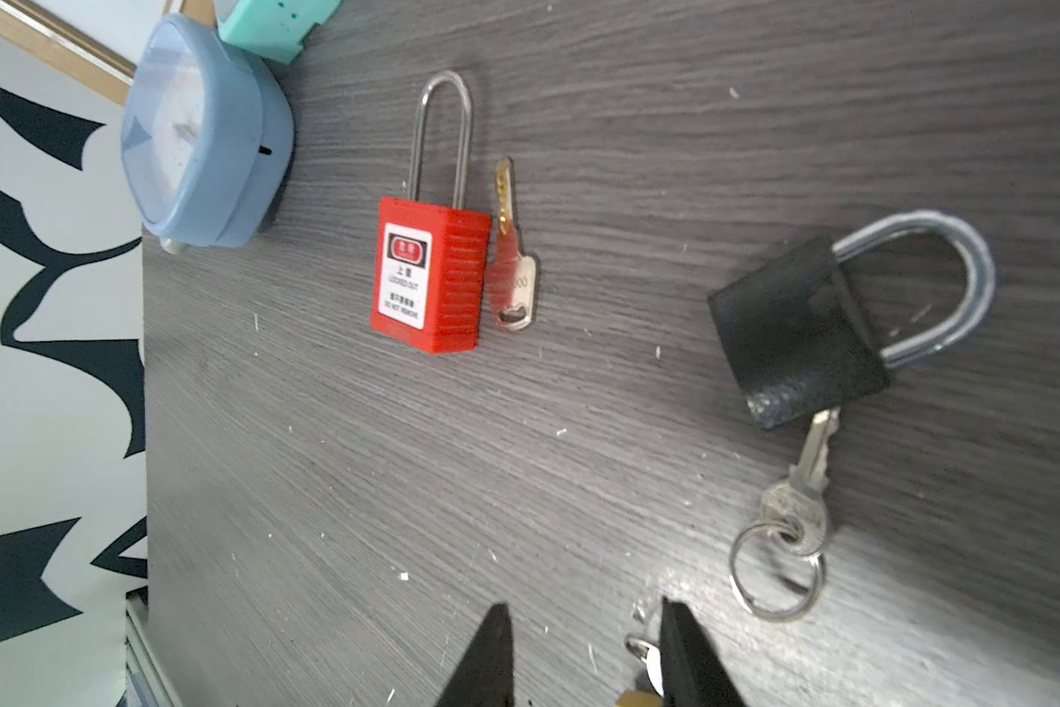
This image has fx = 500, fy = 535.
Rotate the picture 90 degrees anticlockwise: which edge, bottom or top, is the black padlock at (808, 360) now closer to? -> top
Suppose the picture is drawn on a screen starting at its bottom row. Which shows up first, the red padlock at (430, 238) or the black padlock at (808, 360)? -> the black padlock
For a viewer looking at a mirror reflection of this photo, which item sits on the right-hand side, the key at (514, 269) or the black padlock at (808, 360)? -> the key
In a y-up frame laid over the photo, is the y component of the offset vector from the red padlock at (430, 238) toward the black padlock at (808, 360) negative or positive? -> negative
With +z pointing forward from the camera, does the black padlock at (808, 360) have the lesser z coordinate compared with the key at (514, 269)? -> yes
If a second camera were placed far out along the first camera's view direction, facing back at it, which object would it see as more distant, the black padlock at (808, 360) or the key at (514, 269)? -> the black padlock
